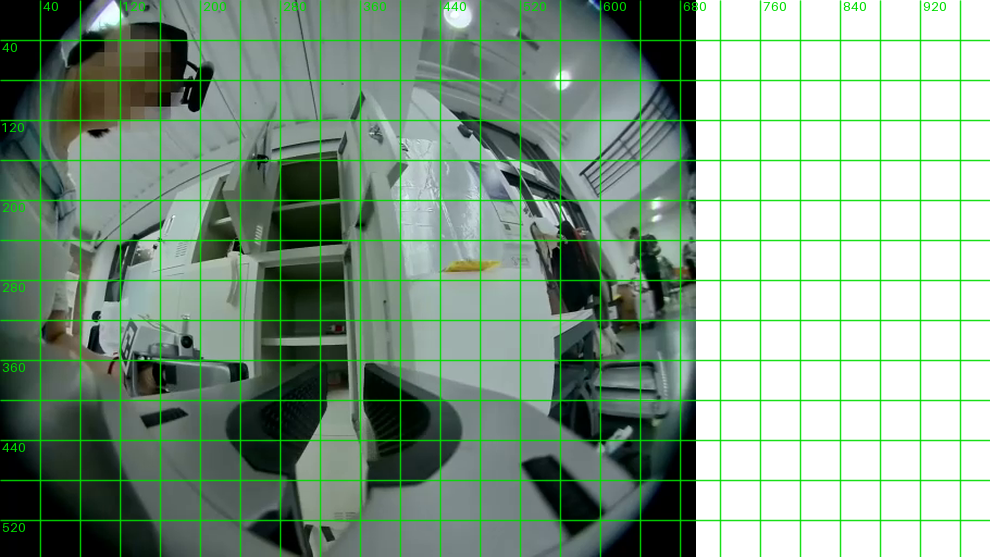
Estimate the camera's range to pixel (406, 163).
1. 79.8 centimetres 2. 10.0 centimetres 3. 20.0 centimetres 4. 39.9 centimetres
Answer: 3
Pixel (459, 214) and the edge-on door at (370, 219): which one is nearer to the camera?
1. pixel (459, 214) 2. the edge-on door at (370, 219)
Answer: 2
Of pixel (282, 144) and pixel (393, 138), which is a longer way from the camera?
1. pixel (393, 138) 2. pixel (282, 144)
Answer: 2
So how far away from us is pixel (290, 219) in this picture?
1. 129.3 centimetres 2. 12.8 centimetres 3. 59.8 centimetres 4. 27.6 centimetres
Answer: 3
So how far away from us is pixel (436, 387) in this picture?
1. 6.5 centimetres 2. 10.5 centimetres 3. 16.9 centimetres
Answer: 1
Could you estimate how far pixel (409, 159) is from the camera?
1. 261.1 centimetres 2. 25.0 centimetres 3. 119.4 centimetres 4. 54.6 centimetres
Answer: 4
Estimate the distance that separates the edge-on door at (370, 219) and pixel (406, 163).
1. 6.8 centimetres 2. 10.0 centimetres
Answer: 2
